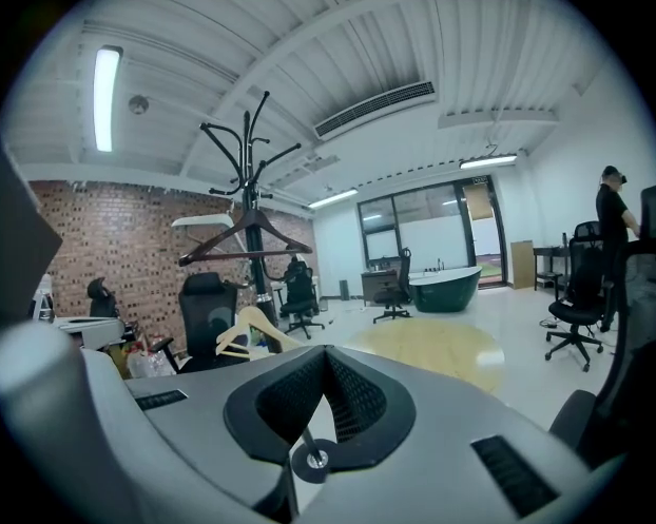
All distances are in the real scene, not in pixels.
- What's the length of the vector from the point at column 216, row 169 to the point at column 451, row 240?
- 6.36 m
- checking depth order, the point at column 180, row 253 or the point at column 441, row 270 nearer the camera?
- the point at column 180, row 253
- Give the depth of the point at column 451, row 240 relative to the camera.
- 4.18 m
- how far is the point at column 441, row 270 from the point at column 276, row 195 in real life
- 5.28 m
